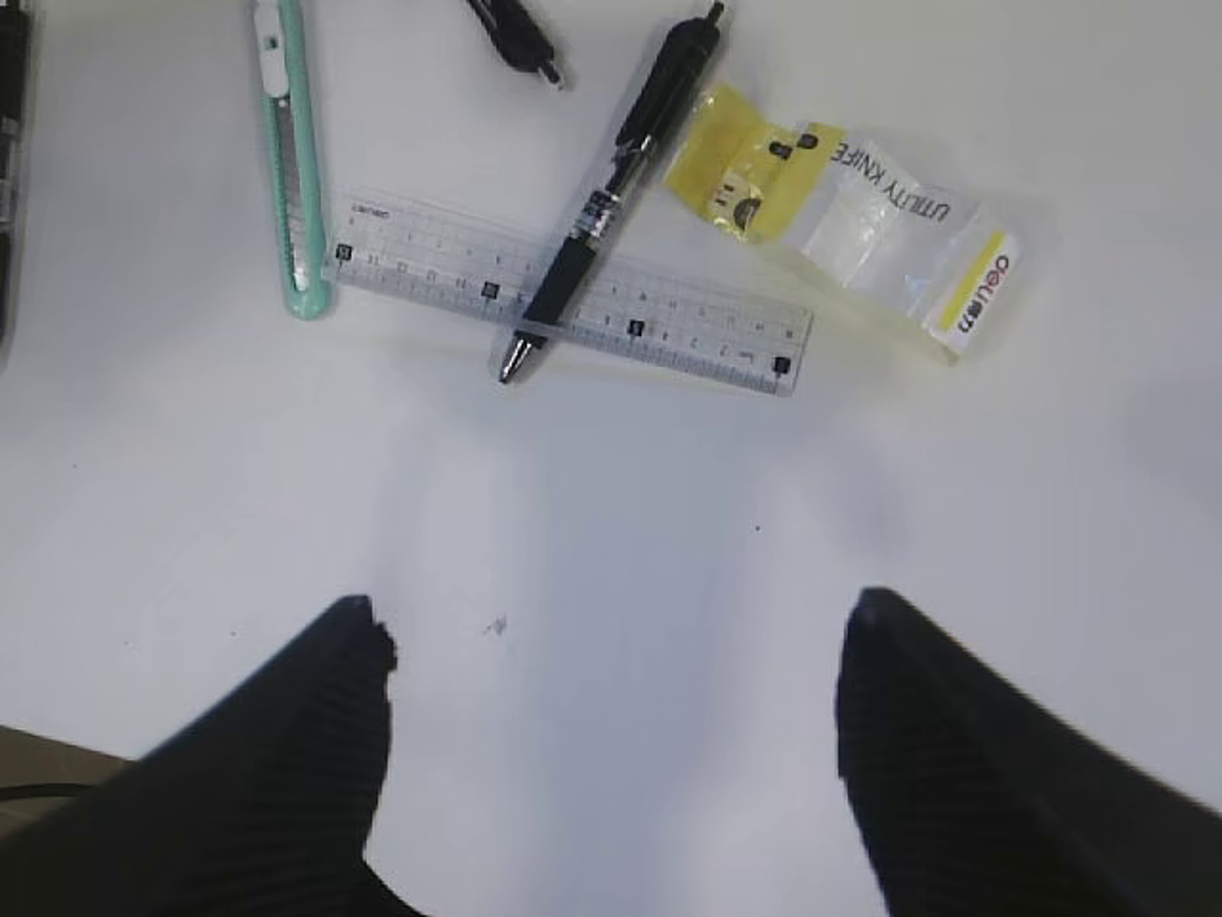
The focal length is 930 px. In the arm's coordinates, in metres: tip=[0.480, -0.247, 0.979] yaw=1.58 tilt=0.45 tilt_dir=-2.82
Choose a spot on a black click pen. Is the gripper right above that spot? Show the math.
Black click pen: pixel (10, 71)
Spot straight below the gripper: (678, 497)
Gap right in the picture: about -0.245 m
Gap up in the picture: about 0.156 m
Picture right, in the arm's axes = (cos(yaw), sin(yaw)) = (cos(1.58), sin(1.58)) = (-0.009, 1.000)
Picture up, in the arm's axes = (-sin(yaw), cos(yaw)) = (-1.000, -0.009)
Move = gap right * picture right + gap up * picture up = -0.245 * (-0.009, 1.000) + 0.156 * (-1.000, -0.009) = (-0.154, -0.246) m
New position = tip + move = (0.480, -0.247) + (-0.154, -0.246) = (0.326, -0.493) m
Length of the move = sqrt((-0.154)^2 + (-0.246)^2) = 0.290 m
Lined up (within 0.02 m)? 0.290 >= 0.02, so no
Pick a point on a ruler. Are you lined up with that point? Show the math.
Ruler: pixel (405, 249)
Spot straight below the gripper: (678, 497)
Gap right in the picture: about -0.089 m
Gap up in the picture: about 0.084 m
Picture right, in the arm's axes = (cos(yaw), sin(yaw)) = (cos(1.58), sin(1.58)) = (-0.009, 1.000)
Picture up, in the arm's axes = (-sin(yaw), cos(yaw)) = (-1.000, -0.009)
Move = gap right * picture right + gap up * picture up = -0.089 * (-0.009, 1.000) + 0.084 * (-1.000, -0.009) = (-0.083, -0.090) m
New position = tip + move = (0.480, -0.247) + (-0.083, -0.090) = (0.397, -0.337) m
Length of the move = sqrt((-0.083)^2 + (-0.090)^2) = 0.122 m
Lined up (within 0.02 m)? 0.122 >= 0.02, so no
